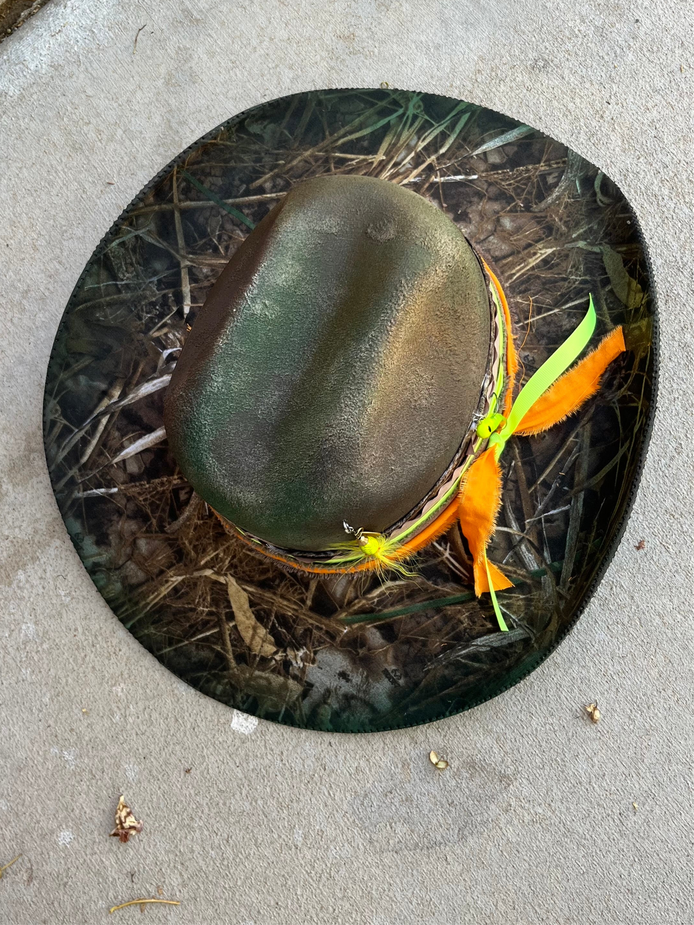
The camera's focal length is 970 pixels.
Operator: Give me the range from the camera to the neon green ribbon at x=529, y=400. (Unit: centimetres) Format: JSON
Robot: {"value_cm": 54.8}
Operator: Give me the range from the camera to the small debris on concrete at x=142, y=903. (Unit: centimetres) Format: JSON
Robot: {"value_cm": 66.7}
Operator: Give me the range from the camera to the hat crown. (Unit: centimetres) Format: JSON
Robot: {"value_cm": 46.2}
